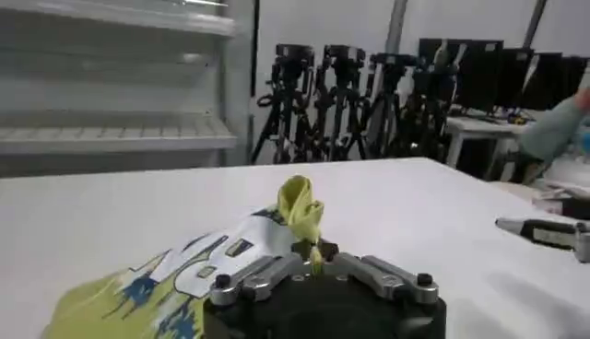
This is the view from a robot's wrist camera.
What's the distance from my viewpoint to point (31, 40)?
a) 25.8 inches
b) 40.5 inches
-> b)
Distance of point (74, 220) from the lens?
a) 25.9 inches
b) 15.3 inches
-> b)
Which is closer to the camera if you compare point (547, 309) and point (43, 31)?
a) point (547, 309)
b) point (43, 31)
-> a)
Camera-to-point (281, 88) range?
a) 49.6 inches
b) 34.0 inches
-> a)
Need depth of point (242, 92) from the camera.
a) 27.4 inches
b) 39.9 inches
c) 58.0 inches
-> b)
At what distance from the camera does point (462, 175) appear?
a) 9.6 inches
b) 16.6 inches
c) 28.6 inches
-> c)
